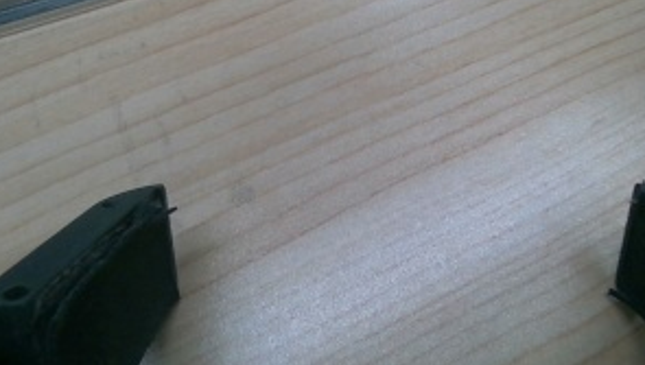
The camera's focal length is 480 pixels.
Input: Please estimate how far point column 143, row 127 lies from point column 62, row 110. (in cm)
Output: Close to 2.2 centimeters.
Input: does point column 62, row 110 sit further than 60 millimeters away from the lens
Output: Yes.
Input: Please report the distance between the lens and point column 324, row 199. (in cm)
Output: Estimated at 10.8 centimeters.
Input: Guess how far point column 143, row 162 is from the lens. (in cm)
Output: 11.4 centimeters.
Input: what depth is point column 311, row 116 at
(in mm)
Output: About 118 millimeters from the camera.
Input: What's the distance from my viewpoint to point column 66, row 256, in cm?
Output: Roughly 6.5 centimeters.
